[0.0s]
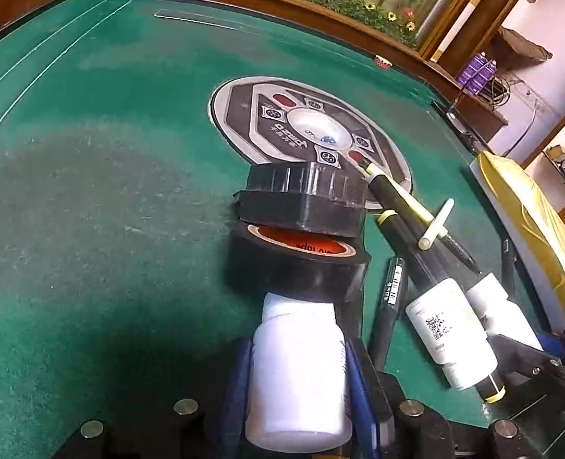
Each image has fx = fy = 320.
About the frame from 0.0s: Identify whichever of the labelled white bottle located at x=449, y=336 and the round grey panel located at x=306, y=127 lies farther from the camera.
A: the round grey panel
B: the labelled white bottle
A
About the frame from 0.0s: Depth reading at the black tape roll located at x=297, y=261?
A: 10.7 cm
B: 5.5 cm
A
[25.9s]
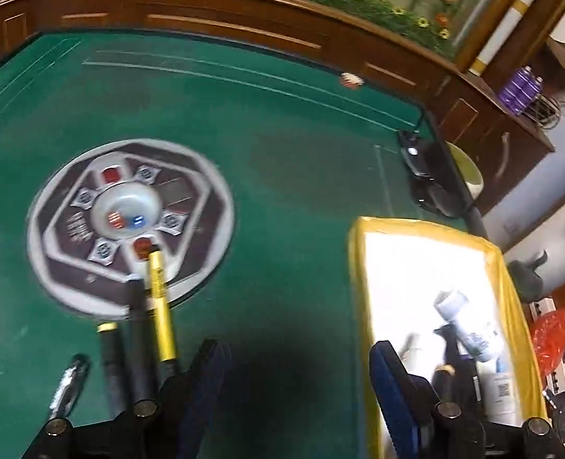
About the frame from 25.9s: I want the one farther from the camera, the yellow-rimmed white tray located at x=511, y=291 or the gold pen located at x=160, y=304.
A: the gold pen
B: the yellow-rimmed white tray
B
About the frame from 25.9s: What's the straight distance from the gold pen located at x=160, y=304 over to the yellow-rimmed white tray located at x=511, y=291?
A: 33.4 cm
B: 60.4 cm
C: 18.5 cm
A
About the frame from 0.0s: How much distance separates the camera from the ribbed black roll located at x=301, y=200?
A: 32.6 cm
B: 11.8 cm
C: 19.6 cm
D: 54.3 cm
B
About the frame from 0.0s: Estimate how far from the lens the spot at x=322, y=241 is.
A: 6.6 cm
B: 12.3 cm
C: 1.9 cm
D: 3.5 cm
B
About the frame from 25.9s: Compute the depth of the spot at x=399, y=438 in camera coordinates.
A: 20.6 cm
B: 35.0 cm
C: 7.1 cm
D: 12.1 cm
C
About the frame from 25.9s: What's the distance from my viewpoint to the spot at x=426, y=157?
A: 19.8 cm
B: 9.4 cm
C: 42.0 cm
C
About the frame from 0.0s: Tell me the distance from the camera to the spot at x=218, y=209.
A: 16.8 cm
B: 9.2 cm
A
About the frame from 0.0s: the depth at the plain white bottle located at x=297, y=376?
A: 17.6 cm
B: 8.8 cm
B
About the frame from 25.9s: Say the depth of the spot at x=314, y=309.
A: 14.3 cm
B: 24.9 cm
B
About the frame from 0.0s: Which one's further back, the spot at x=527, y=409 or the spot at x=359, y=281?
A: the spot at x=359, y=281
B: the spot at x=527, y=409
B
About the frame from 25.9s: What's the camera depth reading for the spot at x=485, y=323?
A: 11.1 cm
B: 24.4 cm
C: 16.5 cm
B
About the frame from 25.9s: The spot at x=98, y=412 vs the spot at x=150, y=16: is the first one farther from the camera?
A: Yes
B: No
B
